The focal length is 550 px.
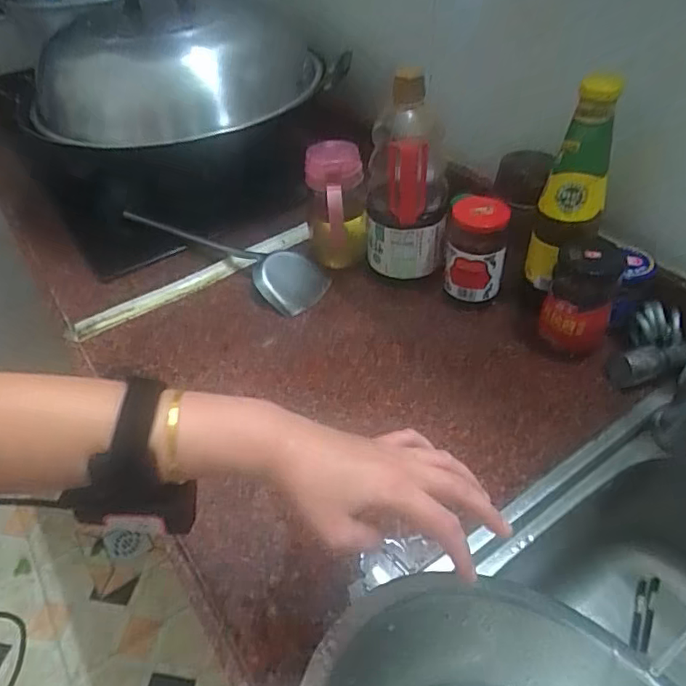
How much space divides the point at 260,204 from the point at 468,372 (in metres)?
0.553

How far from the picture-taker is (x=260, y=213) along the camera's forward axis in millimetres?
1024

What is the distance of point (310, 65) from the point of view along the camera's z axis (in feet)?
2.881

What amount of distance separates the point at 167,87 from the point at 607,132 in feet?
1.780

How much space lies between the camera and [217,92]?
2.395 ft

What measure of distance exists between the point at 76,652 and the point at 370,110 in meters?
1.284

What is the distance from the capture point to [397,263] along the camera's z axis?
2.377 ft

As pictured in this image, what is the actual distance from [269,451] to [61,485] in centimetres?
11.4

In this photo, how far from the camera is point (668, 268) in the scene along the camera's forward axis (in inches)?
25.47

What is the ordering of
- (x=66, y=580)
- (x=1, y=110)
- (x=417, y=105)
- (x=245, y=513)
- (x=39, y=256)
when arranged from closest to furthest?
(x=245, y=513), (x=417, y=105), (x=39, y=256), (x=1, y=110), (x=66, y=580)

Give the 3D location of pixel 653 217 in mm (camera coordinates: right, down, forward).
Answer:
(365, -147, 647)

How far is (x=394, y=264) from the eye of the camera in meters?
0.726

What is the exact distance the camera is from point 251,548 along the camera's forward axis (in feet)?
1.595

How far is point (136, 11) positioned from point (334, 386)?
654 mm

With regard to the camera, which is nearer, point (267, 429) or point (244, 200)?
point (267, 429)

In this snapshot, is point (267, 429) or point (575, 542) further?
point (575, 542)

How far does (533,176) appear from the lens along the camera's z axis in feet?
2.135

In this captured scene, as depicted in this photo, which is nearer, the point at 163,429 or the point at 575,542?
the point at 163,429

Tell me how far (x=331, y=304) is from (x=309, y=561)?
1.189 ft

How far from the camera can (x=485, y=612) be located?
1.341 feet

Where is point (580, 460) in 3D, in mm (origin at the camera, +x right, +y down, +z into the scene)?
(233, 115, 538)

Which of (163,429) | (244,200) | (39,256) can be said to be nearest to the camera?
(163,429)

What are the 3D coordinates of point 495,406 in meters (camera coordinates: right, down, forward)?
(0.164, 0.068, 0.590)
